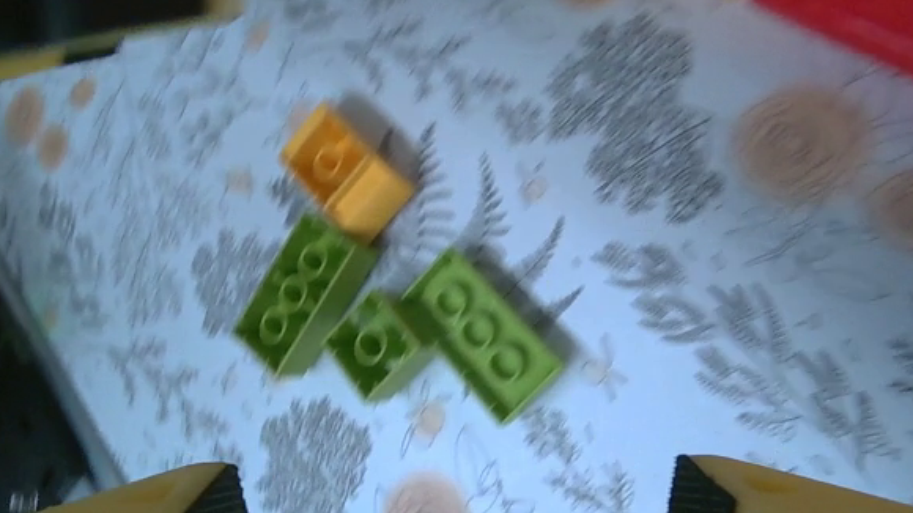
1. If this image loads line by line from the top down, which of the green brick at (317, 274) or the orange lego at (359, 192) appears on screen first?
the orange lego
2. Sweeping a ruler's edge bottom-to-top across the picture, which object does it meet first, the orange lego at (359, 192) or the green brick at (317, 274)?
the green brick
